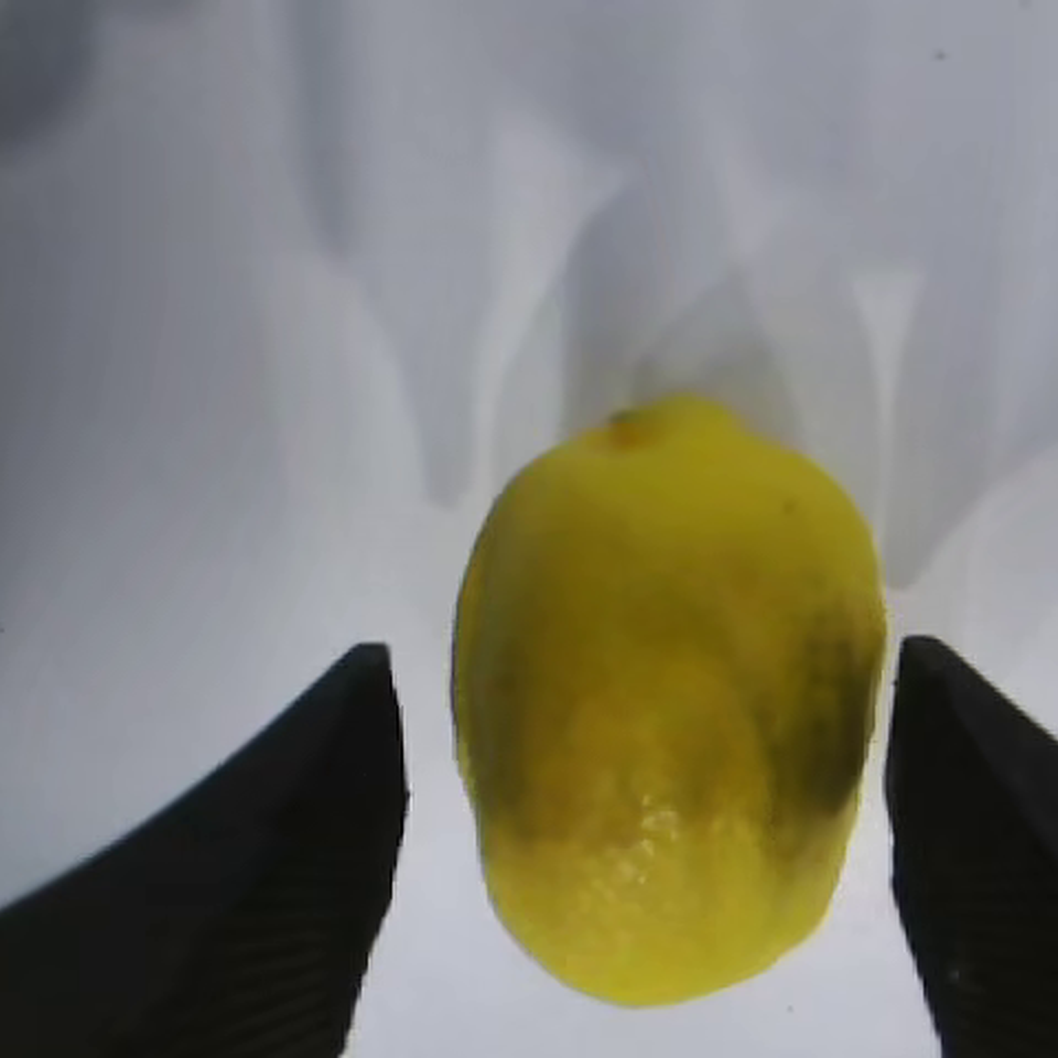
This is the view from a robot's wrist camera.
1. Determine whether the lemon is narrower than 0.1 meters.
Yes.
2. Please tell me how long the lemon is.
Roughly 0.068 meters.
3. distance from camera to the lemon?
Roughly 0.106 meters.
